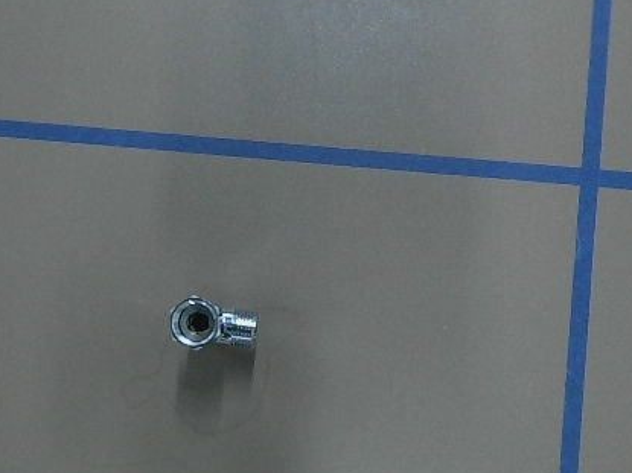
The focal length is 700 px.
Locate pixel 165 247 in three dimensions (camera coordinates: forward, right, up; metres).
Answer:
(0.398, -0.086, -0.006)

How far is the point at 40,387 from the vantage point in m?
0.39

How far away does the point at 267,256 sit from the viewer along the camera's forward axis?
398 mm

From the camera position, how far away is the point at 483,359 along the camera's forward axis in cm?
39.1

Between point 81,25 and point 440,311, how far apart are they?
267 mm

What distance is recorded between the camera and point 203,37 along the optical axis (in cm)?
41.3

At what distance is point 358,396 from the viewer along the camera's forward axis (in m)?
0.39

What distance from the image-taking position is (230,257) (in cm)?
39.8

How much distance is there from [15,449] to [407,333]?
9.03 inches

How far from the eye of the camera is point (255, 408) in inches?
15.24

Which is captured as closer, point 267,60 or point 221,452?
point 221,452

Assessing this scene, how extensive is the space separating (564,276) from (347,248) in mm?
121

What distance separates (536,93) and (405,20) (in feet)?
0.28

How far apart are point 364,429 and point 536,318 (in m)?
0.11

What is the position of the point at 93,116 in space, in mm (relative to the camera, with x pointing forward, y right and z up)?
(407, -129, 70)

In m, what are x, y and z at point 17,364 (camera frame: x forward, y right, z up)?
(0.389, -0.169, -0.073)

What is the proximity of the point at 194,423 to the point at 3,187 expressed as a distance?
17.5cm

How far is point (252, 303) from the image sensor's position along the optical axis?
0.39 meters

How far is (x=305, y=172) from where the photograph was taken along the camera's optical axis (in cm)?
40.4

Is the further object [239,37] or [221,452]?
[239,37]
